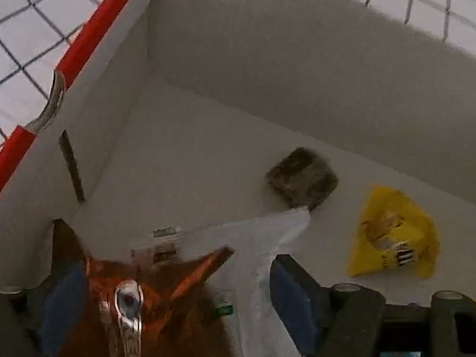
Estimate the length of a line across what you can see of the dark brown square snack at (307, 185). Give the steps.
Real size ≈ 3.3 cm
Edges: (284, 157), (322, 203)
Size in the image = √((322 − 284)² + (203 − 157)²) = 60 px
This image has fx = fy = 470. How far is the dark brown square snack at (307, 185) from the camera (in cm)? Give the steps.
Depth = focal length × real size ÷ size in the image = 470 × 3.3 ÷ 60 = 25.9 cm
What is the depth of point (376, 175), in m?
0.278
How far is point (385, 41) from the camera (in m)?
0.214
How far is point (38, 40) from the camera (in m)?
0.320
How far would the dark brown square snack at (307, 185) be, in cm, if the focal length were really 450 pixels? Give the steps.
Depth = focal length × real size ÷ size in the image = 450 × 3.3 ÷ 60 = 24.8 cm
